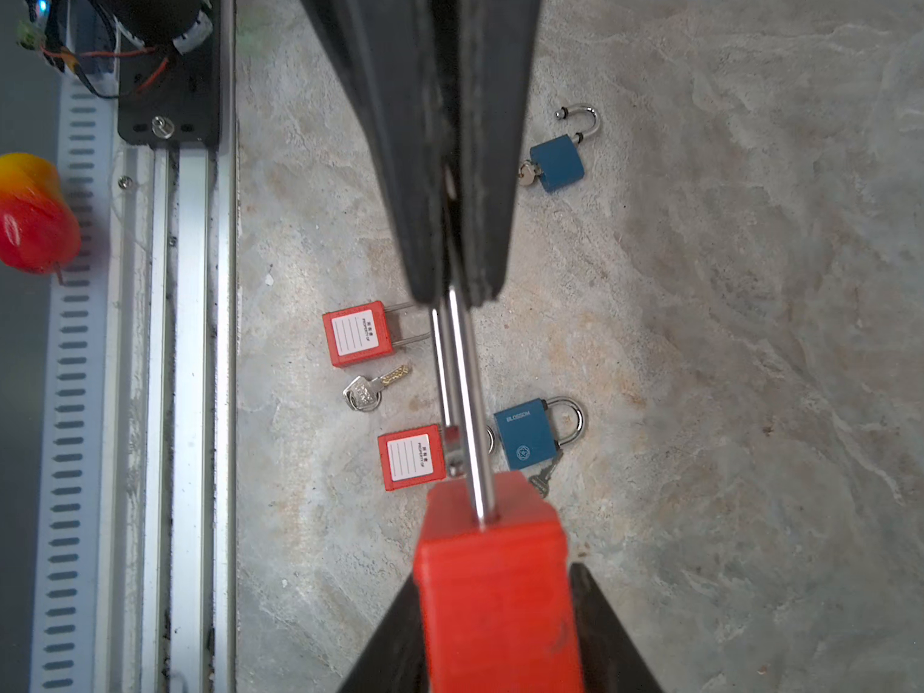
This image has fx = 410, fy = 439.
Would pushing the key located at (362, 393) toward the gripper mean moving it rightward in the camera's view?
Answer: yes
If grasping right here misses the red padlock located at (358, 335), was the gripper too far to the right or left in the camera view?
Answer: right
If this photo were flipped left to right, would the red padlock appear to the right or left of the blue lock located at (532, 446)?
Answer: right
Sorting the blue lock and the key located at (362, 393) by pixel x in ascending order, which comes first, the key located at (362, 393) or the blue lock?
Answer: the key
